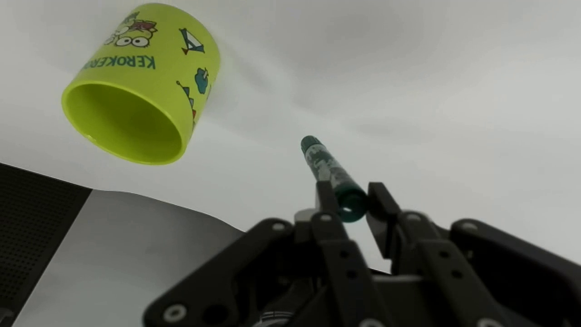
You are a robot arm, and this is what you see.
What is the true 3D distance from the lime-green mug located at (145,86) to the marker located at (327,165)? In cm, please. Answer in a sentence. It comes to 12.5 cm.
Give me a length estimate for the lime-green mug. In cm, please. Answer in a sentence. It comes to about 12.5 cm.
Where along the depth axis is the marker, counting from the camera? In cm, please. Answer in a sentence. It's 20.0 cm away.
